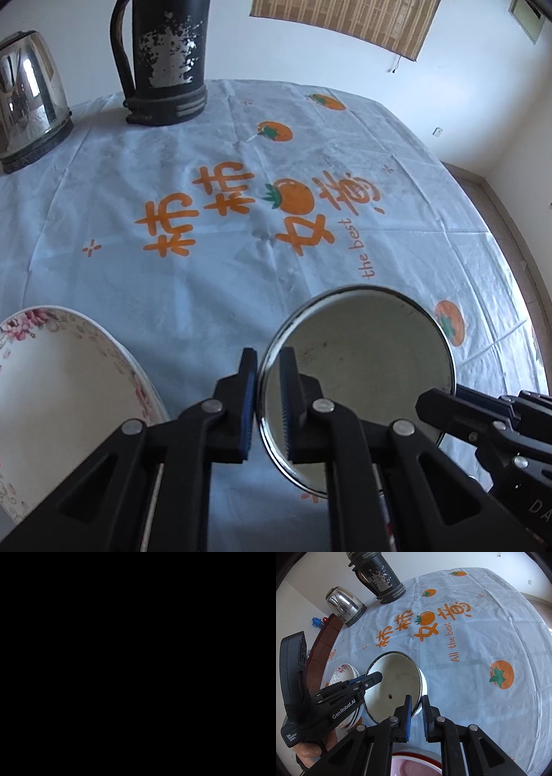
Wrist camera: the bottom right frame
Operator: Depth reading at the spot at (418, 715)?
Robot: Roughly 17.4 cm.
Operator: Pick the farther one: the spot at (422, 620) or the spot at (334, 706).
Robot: It would be the spot at (422, 620).
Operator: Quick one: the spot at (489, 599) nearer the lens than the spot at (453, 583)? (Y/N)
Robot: Y
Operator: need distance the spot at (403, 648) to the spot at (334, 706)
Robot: ~20.2 cm
